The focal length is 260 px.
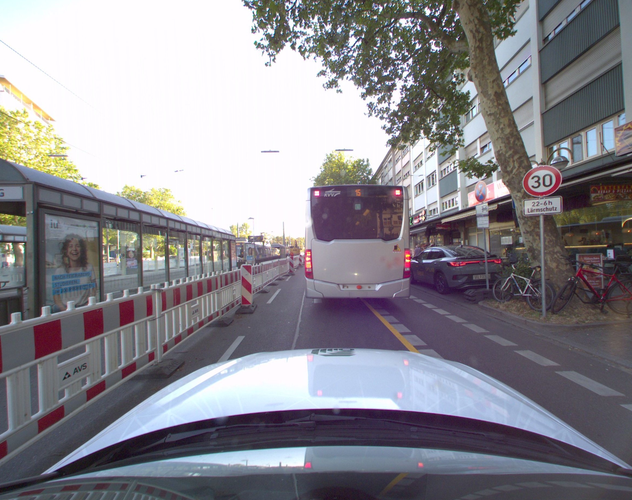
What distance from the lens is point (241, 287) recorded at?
720 centimetres

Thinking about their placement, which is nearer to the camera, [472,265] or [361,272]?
[361,272]

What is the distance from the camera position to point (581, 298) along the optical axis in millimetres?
5132

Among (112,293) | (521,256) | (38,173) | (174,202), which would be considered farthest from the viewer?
(174,202)

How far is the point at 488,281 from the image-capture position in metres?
7.17

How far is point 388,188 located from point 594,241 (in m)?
17.6

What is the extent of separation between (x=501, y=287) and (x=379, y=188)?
396cm

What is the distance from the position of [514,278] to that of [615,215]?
1464 centimetres

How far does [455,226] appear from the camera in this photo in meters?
19.9

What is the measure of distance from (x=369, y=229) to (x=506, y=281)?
3704 mm

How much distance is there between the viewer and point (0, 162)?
463 centimetres

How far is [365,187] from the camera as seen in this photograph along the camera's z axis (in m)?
6.21

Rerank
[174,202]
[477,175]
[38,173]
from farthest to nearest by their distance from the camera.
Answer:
[174,202] → [477,175] → [38,173]

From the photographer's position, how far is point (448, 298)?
7813mm

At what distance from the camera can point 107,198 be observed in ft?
21.4

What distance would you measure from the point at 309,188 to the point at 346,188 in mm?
887

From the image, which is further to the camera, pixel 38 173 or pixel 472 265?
pixel 472 265

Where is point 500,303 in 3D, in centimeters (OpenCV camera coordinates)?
(457, 129, 628)

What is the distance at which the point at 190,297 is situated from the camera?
14.6 feet

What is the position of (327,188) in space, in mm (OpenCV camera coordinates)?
(289, -1455, 6262)

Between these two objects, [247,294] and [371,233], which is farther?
[247,294]

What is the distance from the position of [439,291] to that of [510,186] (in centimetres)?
406

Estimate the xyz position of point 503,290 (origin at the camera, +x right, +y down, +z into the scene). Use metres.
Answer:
(4.79, 1.03, 6.47)
